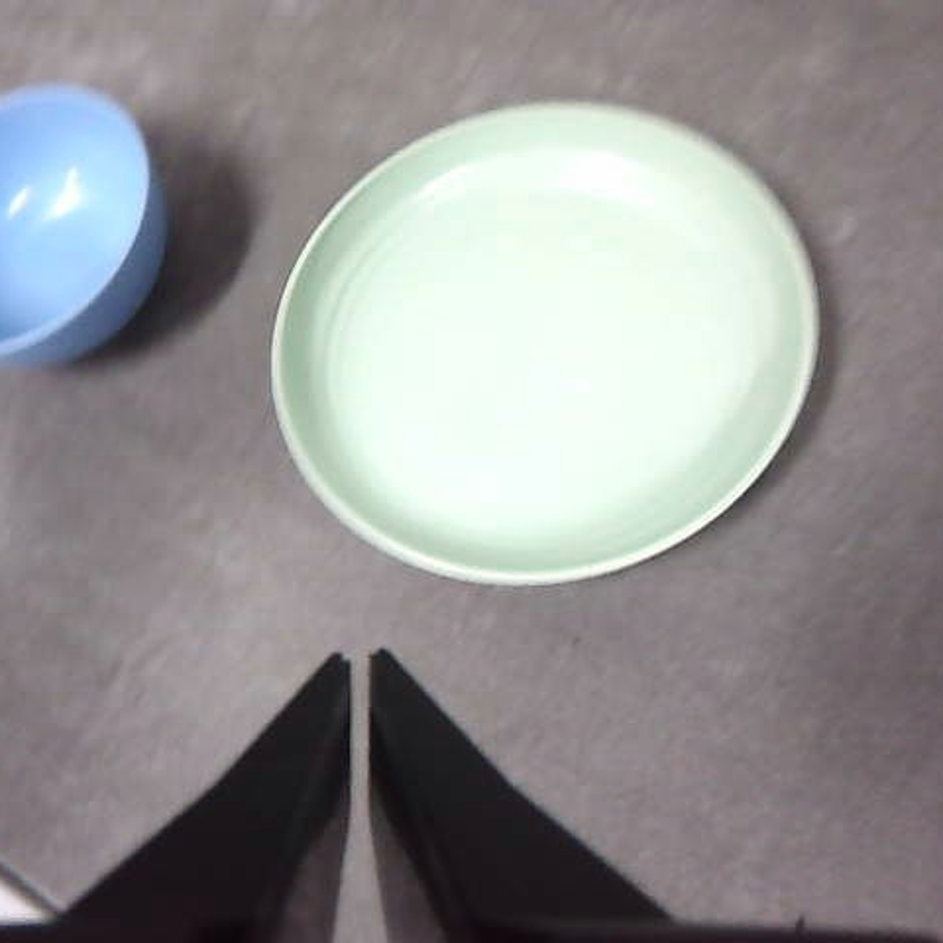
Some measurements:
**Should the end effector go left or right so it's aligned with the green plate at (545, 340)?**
right

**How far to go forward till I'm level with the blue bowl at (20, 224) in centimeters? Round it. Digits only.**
34

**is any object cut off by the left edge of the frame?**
yes, one is

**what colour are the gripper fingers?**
black

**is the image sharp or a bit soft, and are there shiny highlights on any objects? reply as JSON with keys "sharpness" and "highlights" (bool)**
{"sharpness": "a bit soft", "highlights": true}

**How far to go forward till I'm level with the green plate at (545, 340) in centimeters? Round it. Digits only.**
24

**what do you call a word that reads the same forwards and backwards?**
a palindrome

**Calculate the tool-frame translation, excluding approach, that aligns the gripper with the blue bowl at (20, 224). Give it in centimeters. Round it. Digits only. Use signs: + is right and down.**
-16, -3

